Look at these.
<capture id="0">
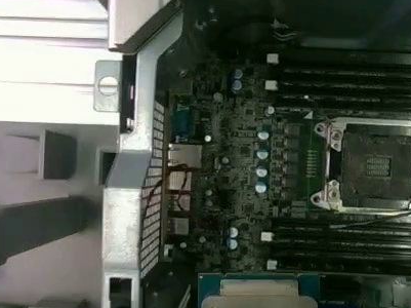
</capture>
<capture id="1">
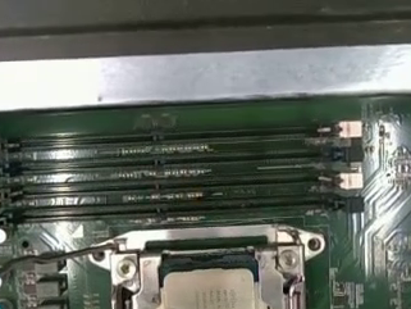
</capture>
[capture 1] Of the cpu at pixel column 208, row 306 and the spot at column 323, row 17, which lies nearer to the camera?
spot at column 323, row 17
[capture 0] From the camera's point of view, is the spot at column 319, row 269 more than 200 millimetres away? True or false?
True.
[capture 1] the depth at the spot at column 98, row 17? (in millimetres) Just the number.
69
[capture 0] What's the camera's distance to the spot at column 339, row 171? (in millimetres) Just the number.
316
